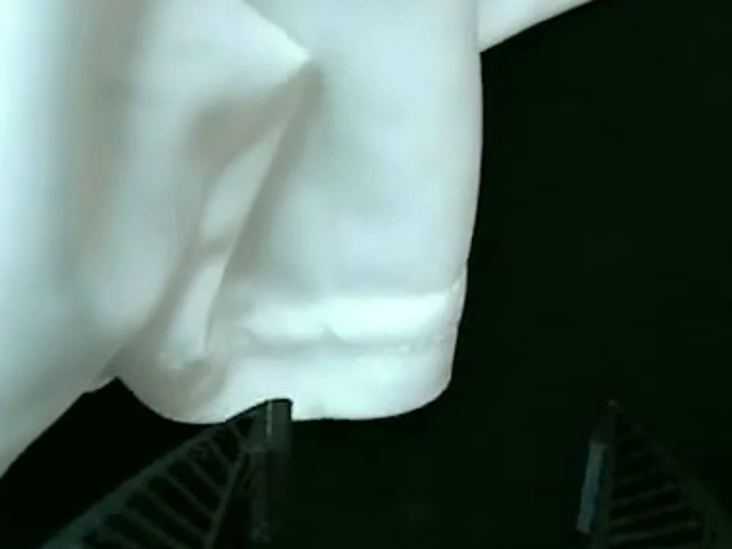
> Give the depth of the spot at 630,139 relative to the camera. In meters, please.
0.151 m, roughly.
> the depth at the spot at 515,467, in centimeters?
About 16.3 cm from the camera.
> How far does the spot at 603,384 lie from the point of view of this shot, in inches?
The depth is 6.3 in.
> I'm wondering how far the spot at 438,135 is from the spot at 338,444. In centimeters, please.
Approximately 6.0 cm.
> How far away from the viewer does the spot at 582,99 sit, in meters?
Close to 0.149 m.
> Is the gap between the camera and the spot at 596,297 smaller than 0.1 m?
No.
